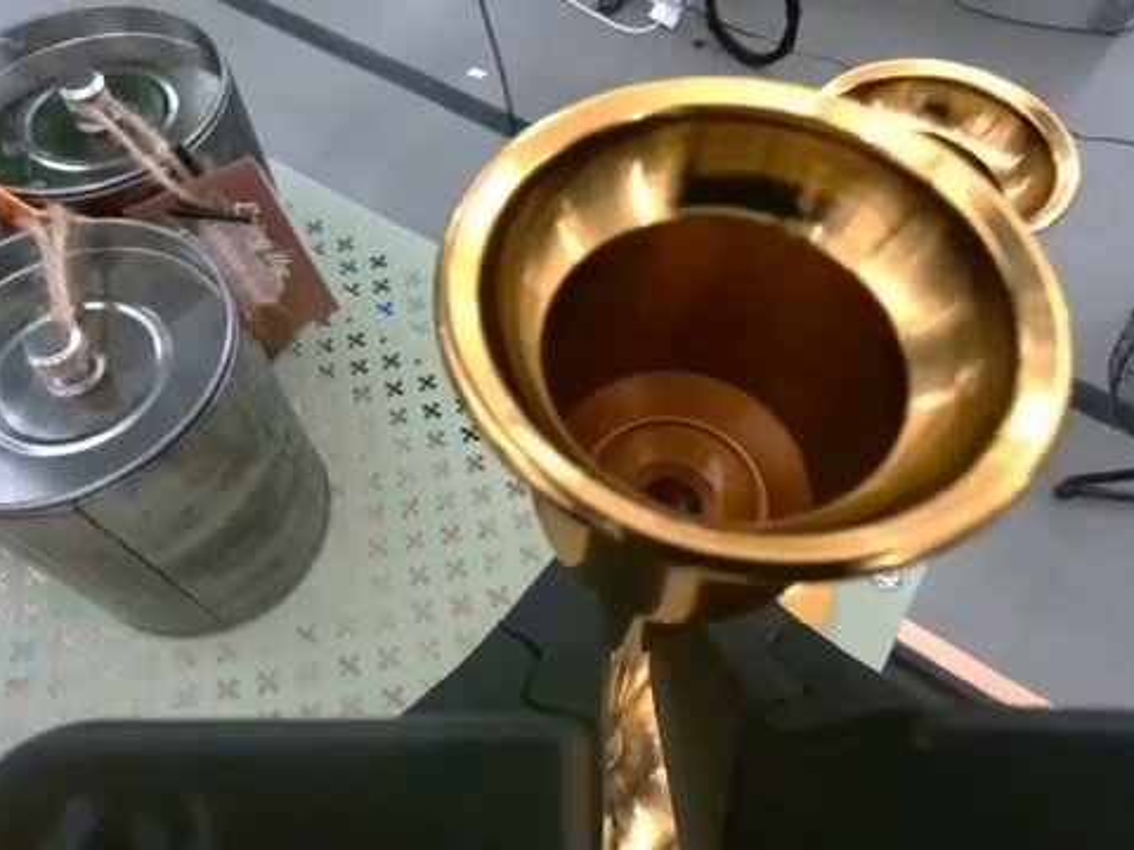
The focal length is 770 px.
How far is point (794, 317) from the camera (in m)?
0.088
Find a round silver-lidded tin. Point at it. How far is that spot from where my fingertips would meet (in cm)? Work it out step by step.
Where the fingertips would meet: pixel (626, 562), depth ≈ 10.9 cm
Round silver-lidded tin: pixel (128, 468), depth ≈ 15.2 cm
Ahead = object depth - fingertip depth = 15.2 - 10.9 = 4.3 cm
Right of the fingertips ≈ -9.5 cm
Down from the fingertips ≈ -1.1 cm
Distance = sqrt(ahead^2 + right^2 + down^2) = sqrt(4.3^2 + (-9.5)^2 + (-1.1)^2) = 10.5 cm
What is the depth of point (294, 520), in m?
0.213
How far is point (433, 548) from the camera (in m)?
0.238
